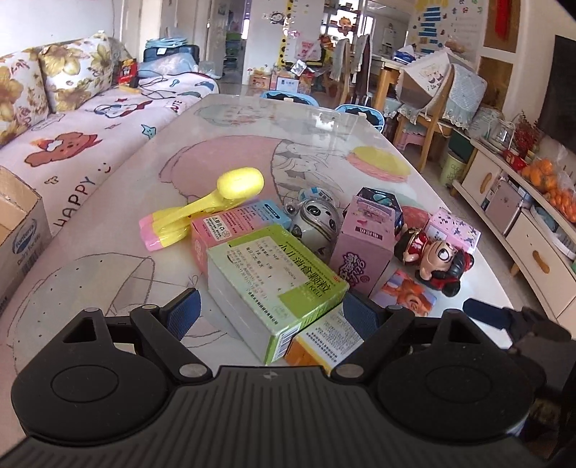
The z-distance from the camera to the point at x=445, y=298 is 22.3 cm.
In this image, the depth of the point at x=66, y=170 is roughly 47.9 cm.
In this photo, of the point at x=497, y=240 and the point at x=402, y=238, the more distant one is the point at x=497, y=240.
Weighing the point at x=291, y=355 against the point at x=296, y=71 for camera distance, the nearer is the point at x=291, y=355.
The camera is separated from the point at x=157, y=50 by 131.2 cm.
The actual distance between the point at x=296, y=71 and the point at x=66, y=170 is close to 343.9 cm.
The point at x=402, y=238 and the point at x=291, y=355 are 15.9 cm apart.
